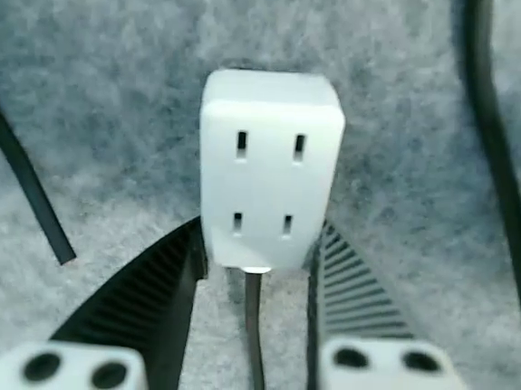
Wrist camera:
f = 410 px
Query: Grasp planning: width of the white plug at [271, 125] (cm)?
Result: 3.4 cm.
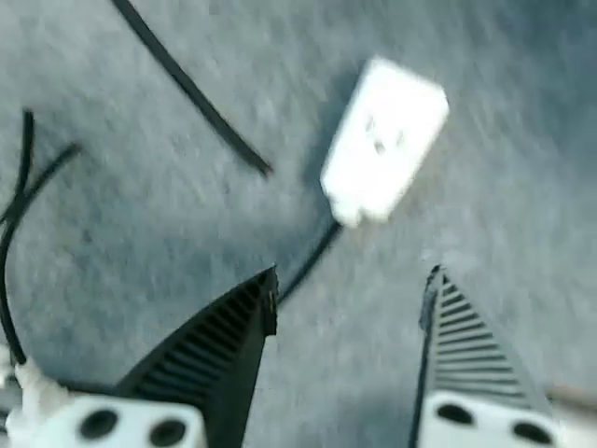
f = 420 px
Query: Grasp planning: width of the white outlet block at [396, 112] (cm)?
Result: 3.8 cm.
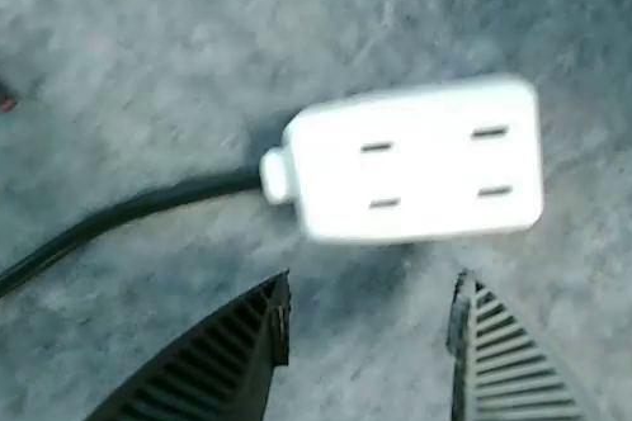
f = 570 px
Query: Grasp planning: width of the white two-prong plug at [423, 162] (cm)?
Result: 3.8 cm.
